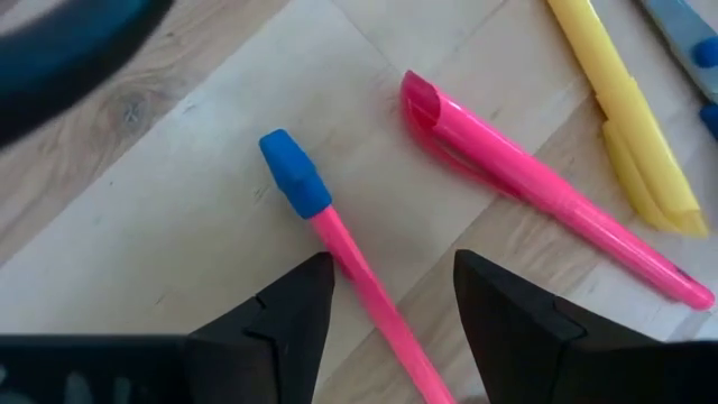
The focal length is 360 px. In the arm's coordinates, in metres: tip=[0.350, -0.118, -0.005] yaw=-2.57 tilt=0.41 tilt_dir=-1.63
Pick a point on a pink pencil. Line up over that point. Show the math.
Pink pencil: pixel (337, 241)
Spot straight below the gripper: (390, 266)
Offset right in the image: about -0.018 m
Offset up in the image: about 0.009 m
Image right, in the arm's axes = (cos(yaw), sin(yaw)) = (cos(-2.57), sin(-2.57)) = (-0.841, -0.541)
Image up, in the arm's axes = (-sin(yaw), cos(yaw)) = (0.541, -0.841)
Move = offset right * image right + offset up * image up = -0.018 * (-0.841, -0.541) + 0.009 * (0.541, -0.841) = (0.020, 0.002) m
New position = tip + move = (0.350, -0.118) + (0.020, 0.002) = (0.370, -0.116) m
Distance to move = sqrt(0.020^2 + 0.002^2) = 0.02010 m
Lined up before the move (within 0.02 m)? 0.02010 >= 0.02, so no
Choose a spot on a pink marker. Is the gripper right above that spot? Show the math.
Pink marker: pixel (539, 184)
Spot straight below the gripper: (390, 266)
Offset right in the image: about 0.046 m
Offset up in the image: about 0.025 m
Image right, in the arm's axes = (cos(yaw), sin(yaw)) = (cos(-2.57), sin(-2.57)) = (-0.841, -0.541)
Image up, in the arm's axes = (-sin(yaw), cos(yaw)) = (0.541, -0.841)
Move = offset right * image right + offset up * image up = 0.046 * (-0.841, -0.541) + 0.025 * (0.541, -0.841) = (-0.025, -0.046) m
New position = tip + move = (0.350, -0.118) + (-0.025, -0.046) = (0.325, -0.164) m
Distance to move = sqrt((-0.025)^2 + (-0.046)^2) = 0.052 m
Lined up (within 0.02 m)? 0.052 >= 0.02, so no
